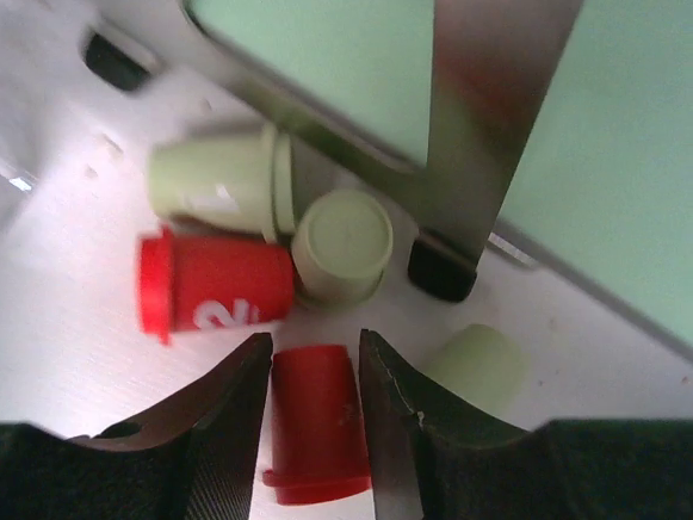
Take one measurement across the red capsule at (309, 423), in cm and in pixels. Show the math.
Actual size ≈ 4.2 cm
Edge pixels: (300, 348), (320, 503)
Apparent size = sqrt((320 - 300)^2 + (503 - 348)^2) = 156 px
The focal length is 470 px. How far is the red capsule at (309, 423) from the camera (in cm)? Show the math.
Distance from the camera = focal length * actual size / apparent size = 470 * 4.2 / 156 = 12.7 cm
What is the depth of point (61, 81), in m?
0.155
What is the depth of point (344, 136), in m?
0.120
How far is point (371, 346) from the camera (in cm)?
12.6
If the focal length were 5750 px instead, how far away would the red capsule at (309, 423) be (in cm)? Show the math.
Distance from the camera = focal length * actual size / apparent size = 5750 * 4.2 / 156 = 154.8 cm
